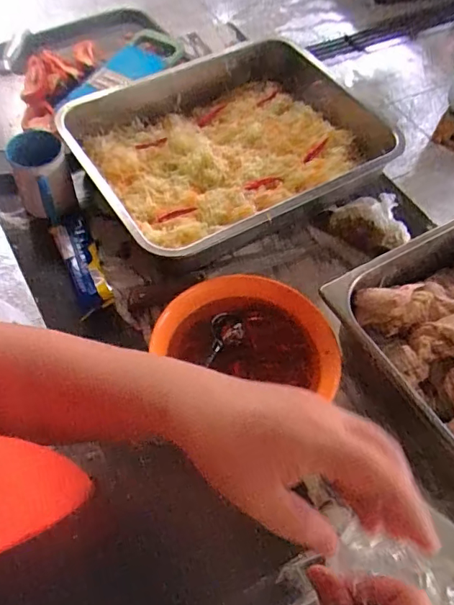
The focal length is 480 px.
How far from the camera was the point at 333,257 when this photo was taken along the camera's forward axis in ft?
2.451

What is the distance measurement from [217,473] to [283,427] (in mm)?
46

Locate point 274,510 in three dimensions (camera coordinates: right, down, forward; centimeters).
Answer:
(2.5, 11.0, 24.7)

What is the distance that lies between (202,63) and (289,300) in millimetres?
467

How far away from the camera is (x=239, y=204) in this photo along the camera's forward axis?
2.389 ft

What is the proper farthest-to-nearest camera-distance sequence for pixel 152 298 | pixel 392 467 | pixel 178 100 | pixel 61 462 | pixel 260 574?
pixel 178 100, pixel 152 298, pixel 260 574, pixel 61 462, pixel 392 467

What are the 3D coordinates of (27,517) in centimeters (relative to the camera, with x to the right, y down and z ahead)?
(-9.6, 10.4, 21.8)

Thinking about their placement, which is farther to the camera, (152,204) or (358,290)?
(152,204)

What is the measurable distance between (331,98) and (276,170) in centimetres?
18.9

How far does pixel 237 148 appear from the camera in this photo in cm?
79.2

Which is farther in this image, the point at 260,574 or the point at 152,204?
the point at 152,204

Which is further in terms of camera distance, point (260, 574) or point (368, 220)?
point (368, 220)

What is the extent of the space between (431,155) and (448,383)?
197.9 centimetres

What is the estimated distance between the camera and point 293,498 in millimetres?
246

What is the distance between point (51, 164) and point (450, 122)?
2061mm

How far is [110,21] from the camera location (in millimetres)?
1071

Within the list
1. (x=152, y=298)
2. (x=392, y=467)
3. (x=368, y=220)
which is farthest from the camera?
(x=368, y=220)

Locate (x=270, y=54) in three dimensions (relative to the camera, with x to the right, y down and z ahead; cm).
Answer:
(7.1, -41.8, 85.9)

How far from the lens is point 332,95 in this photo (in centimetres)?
86.6

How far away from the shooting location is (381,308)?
0.582 m

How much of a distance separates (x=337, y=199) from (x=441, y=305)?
9.59 inches

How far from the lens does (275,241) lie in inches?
29.22

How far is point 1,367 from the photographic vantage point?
307 millimetres
